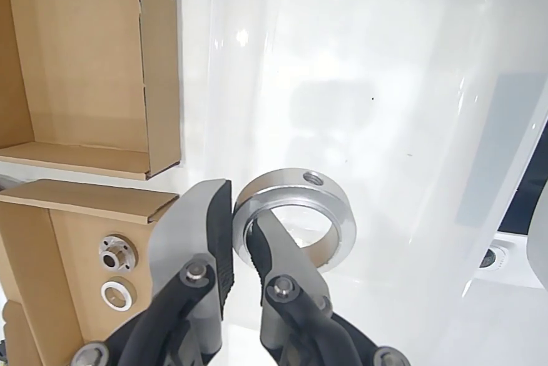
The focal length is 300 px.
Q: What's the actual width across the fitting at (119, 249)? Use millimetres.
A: It measures about 46 millimetres.
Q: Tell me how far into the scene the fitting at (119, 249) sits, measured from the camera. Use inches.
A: 15.1 inches or so.
